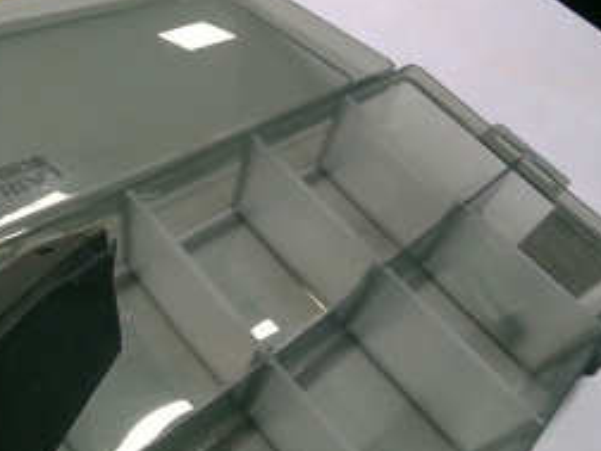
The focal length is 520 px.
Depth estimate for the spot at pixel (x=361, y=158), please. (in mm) About 215 mm from the camera.
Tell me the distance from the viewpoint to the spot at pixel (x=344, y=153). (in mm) 222 mm from the camera.
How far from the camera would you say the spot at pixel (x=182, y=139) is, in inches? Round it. That's 9 in.
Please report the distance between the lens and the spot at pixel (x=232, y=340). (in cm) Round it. 14 cm, roughly.
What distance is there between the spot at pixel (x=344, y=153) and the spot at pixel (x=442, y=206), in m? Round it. Around 0.05 m.
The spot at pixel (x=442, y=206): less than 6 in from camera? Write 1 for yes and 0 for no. 0
